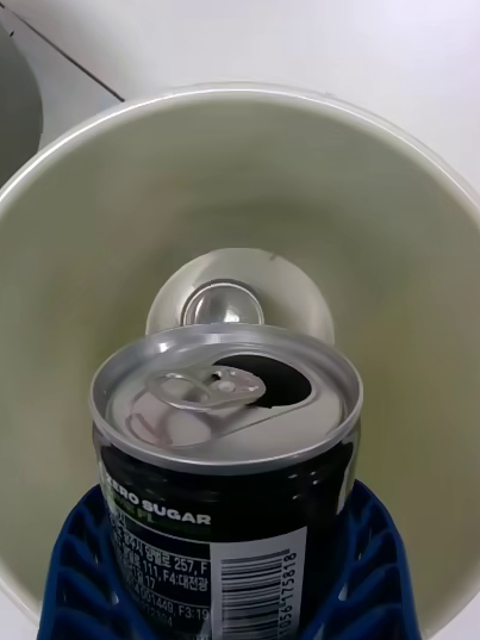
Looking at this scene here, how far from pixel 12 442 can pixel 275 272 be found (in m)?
0.230

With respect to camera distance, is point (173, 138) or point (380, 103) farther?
point (380, 103)

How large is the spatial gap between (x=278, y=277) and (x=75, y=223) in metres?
0.194

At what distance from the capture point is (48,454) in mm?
208

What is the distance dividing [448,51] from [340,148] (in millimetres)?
296

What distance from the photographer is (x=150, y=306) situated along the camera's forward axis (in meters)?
0.354

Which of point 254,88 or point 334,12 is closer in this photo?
point 254,88

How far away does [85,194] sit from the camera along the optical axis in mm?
184

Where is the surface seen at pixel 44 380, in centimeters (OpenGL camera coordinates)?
(-9.3, -2.9, -21.9)

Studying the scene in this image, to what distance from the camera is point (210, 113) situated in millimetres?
161

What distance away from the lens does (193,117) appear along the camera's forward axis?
0.533 feet

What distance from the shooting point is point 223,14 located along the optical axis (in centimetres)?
37.6

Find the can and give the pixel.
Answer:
[226, 418]

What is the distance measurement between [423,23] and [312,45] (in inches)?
3.62

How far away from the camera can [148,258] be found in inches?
11.57

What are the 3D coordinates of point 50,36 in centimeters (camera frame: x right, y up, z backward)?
(-15.4, 23.1, -37.5)

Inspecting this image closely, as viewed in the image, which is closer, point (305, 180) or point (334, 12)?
point (305, 180)

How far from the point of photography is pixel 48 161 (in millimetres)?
154
